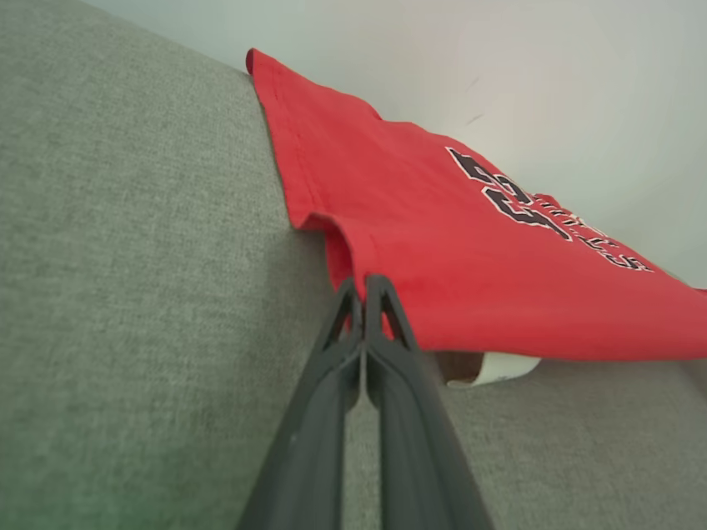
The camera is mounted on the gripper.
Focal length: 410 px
Q1. How far is the spot at x=589, y=207 from where the picture was taken? No need to be exact. Tell me briefly.
A1. Roughly 0.59 m.

Q2. How far is the spot at x=47, y=228 from where the picture was taken? No need to be exact. Tell me briefly.
A2. Roughly 0.10 m.

Q3. How far is the spot at x=545, y=96 from where the picture was taken? No need to be exact. Tell me briefly.
A3. Roughly 0.44 m.

Q4. How far is the spot at x=53, y=207 from where the picture was taken? No need to be exact. Tell me briefly.
A4. Roughly 0.11 m.

Q5. How far is the spot at x=263, y=87 from where the picture was taken? No need to be exact. Tell me briefly.
A5. Roughly 0.22 m.

Q6. How far is the spot at x=51, y=311 from where the picture was taken? No need to be exact. Tell me briefly.
A6. Roughly 0.09 m.

Q7. Looking at this photo, what's the depth of the spot at x=343, y=81? No need to be exact. Tell me briefly.
A7. Looks like 0.39 m.

